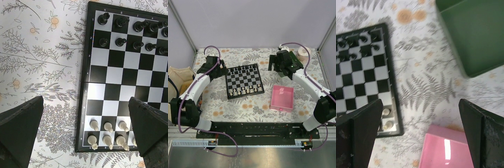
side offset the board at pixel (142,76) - right by 0.112 m
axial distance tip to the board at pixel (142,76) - 0.114 m
